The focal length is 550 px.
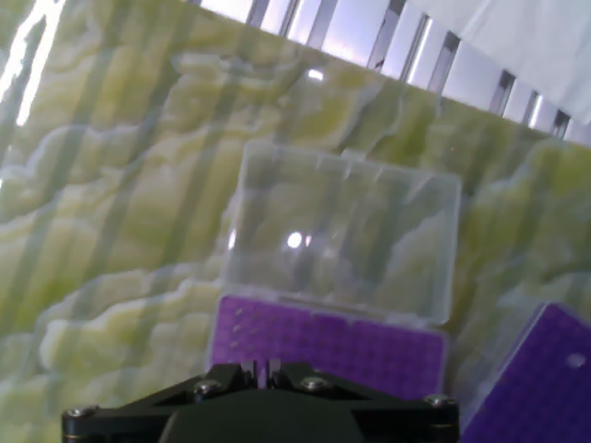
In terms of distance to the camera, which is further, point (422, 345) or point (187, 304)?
point (187, 304)

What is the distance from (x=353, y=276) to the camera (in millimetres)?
340

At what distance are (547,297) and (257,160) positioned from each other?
0.19 metres

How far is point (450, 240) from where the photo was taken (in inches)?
13.53

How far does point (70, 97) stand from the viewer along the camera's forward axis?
0.33 meters

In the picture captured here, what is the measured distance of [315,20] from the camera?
13.61 inches

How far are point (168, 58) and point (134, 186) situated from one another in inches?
3.20

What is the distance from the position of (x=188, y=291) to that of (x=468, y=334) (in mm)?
171

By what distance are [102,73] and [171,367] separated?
0.18 m

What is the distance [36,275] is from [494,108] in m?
0.30

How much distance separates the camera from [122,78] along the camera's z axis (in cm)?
33.6

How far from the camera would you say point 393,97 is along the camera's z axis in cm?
34.5

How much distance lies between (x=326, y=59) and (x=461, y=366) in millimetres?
203

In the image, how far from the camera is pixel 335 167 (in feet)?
1.12

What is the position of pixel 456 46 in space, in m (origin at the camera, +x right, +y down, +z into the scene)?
(0.099, -0.108, 0.349)

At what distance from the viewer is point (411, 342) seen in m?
0.30

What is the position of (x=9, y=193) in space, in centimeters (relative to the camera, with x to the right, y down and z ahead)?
(-17.3, -1.7, 33.0)

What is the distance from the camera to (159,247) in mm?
334

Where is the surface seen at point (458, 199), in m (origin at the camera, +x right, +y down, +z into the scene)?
(0.099, -0.013, 0.345)

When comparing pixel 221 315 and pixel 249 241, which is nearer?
pixel 221 315
